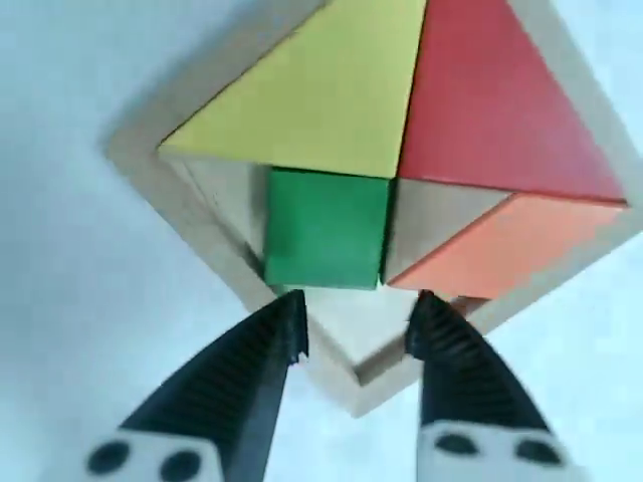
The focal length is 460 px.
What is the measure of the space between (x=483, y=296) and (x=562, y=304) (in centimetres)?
4.0

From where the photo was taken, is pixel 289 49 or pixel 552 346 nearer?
pixel 289 49

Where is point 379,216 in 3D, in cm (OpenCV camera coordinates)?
(1.9, -0.5, 13.9)

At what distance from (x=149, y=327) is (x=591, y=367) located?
0.170 meters

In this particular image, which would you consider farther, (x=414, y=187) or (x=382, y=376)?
(x=382, y=376)

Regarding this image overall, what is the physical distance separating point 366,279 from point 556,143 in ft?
0.225

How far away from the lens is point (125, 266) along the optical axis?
155mm

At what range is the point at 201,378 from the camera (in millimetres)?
96

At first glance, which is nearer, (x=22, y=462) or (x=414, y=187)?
(x=414, y=187)

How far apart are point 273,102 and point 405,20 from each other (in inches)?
1.63

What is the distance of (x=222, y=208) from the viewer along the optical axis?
0.145 m

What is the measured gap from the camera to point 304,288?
158 mm

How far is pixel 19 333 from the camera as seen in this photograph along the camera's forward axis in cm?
16.1

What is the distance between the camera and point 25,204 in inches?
5.78

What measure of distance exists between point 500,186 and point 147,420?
11.1cm

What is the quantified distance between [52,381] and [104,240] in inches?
2.34

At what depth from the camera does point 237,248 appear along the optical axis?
15.0cm

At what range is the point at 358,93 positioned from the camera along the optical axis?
0.421 ft

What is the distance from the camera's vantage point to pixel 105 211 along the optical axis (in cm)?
14.9

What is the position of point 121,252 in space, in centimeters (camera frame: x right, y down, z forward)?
(-6.5, 0.6, 15.3)

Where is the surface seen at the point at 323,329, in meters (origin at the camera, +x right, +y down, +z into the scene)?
(0.003, 0.035, 0.165)
